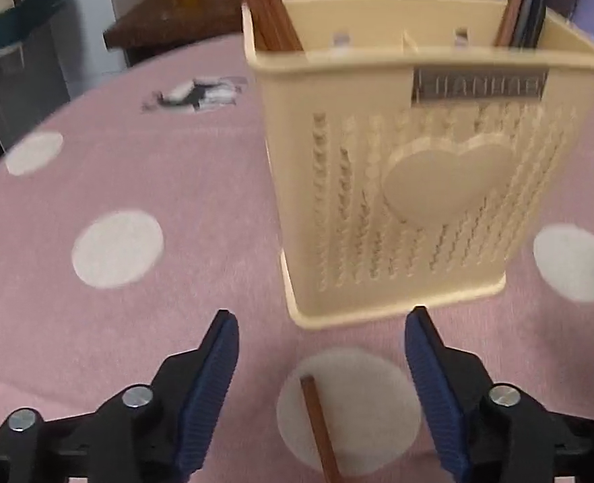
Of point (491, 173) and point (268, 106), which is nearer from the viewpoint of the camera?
point (268, 106)

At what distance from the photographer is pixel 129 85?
43.5cm

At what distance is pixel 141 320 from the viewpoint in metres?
0.23

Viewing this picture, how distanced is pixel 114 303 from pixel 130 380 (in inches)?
2.17

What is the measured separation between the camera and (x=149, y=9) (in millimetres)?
657

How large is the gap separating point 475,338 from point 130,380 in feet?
0.64

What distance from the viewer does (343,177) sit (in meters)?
0.14

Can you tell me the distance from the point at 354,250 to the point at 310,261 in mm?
20

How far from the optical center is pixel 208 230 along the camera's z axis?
27.8 cm

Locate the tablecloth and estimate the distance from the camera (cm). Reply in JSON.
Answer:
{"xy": [120, 333], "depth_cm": 22.8}

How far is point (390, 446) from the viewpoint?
0.18 m

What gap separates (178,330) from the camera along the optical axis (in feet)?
0.75

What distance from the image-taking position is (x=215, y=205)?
29.4cm

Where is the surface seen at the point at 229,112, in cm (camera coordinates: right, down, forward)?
(-6.5, -12.1, 37.6)

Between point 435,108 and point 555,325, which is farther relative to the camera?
point 555,325

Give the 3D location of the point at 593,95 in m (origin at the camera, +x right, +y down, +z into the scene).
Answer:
(0.116, -0.056, 0.124)

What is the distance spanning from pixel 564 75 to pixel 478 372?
10.9 centimetres

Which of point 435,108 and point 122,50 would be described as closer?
point 435,108
